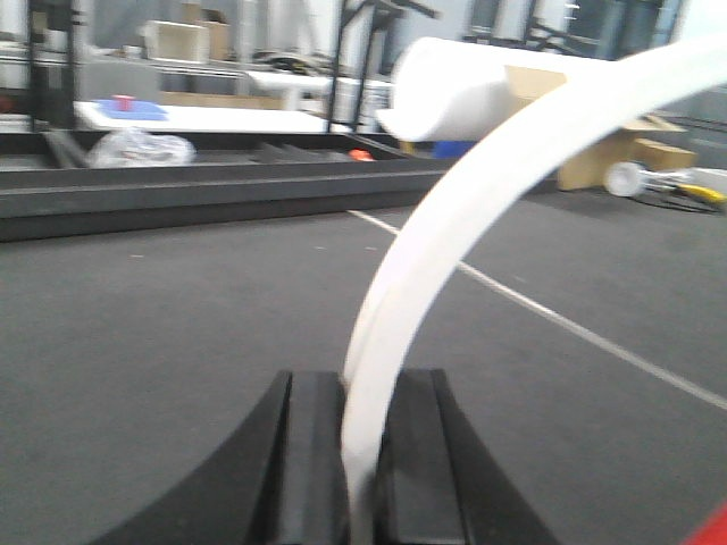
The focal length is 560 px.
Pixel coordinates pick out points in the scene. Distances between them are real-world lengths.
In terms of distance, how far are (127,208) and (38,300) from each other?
0.259m

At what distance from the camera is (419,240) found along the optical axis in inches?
4.28

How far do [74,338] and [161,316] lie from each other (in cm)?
10.2

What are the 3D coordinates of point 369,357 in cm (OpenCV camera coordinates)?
(0.3, 2.0, 10.3)

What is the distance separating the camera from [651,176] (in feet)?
5.939

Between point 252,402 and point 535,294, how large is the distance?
20.97 inches

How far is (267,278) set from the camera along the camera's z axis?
0.839 metres

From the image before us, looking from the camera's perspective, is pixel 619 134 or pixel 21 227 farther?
pixel 619 134

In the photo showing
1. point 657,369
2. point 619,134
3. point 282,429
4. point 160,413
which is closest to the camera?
point 282,429

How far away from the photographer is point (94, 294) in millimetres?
730

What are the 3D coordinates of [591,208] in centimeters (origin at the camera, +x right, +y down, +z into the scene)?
(63.9, -10.5, 152.1)

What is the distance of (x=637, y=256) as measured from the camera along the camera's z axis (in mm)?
1154

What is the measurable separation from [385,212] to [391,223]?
0.276 ft

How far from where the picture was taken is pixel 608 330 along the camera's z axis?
82.8 centimetres

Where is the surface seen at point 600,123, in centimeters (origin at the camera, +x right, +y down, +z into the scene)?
(4.3, -2.2, 9.9)

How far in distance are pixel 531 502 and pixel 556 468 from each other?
0.058m

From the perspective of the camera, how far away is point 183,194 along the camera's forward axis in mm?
983

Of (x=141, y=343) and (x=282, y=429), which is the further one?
(x=141, y=343)

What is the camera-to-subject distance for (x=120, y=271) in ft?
2.612

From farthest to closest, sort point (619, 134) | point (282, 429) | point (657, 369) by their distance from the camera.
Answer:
1. point (619, 134)
2. point (657, 369)
3. point (282, 429)

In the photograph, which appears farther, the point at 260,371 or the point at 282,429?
the point at 260,371

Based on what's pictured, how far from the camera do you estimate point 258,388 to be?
1.943 feet
